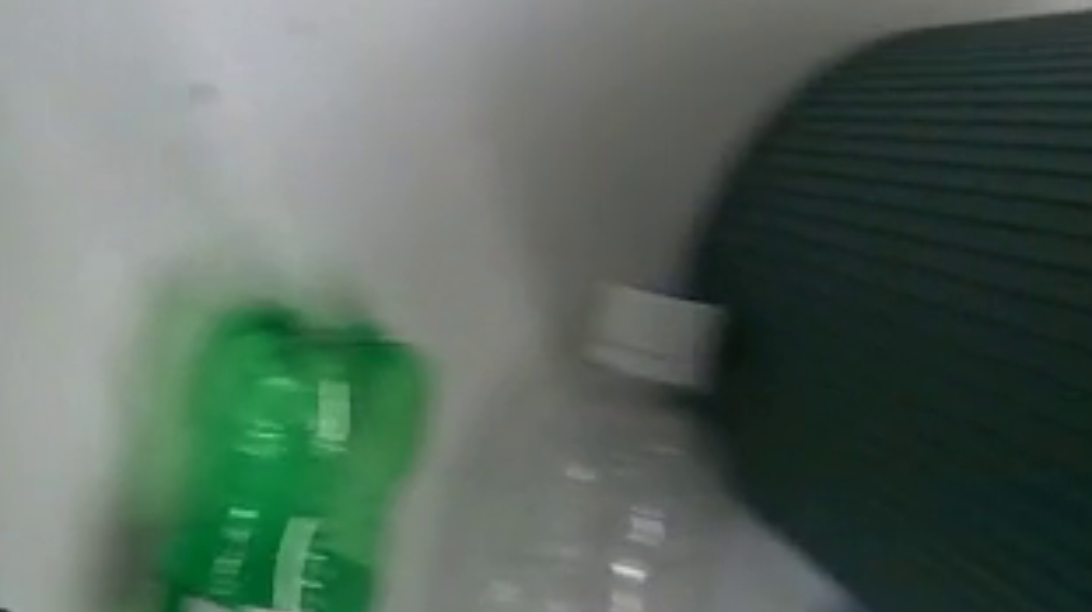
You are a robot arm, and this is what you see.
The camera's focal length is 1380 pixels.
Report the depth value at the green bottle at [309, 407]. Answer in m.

0.327m

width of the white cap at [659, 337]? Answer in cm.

2.3cm

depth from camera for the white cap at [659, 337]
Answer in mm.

367mm

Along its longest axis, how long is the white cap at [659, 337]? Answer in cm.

3.4cm

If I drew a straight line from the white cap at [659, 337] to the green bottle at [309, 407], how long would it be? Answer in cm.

10.0cm

